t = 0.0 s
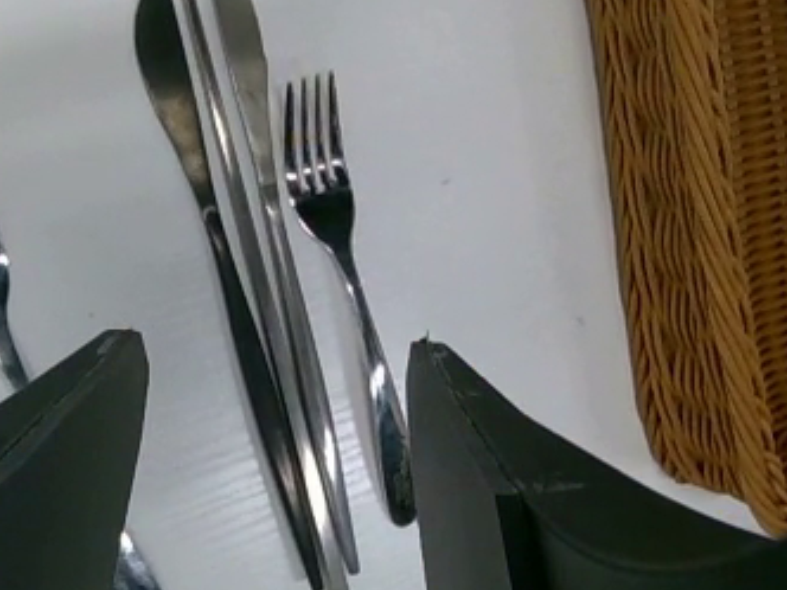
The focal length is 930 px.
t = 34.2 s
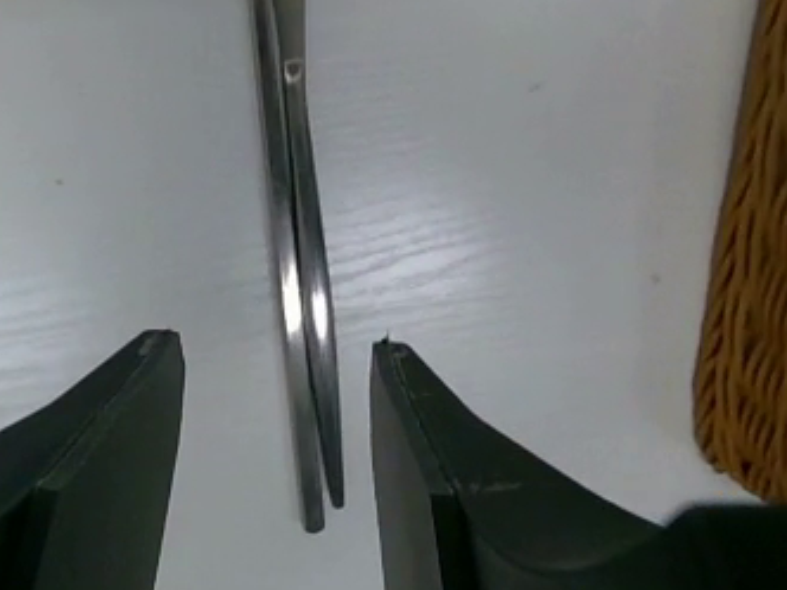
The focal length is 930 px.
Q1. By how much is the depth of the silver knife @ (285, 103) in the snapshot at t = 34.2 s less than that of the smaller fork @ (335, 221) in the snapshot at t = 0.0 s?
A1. 7.3 cm.

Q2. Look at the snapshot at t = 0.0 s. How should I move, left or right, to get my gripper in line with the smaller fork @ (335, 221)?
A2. Right.

